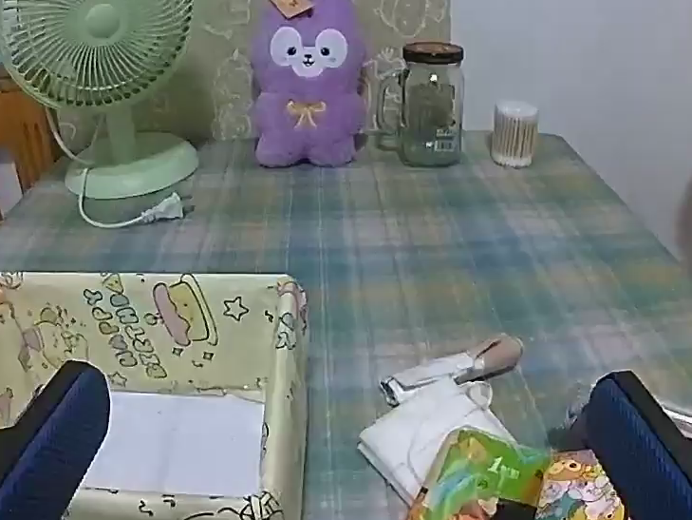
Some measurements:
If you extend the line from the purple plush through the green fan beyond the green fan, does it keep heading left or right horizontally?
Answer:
left
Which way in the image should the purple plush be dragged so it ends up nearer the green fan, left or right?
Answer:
left
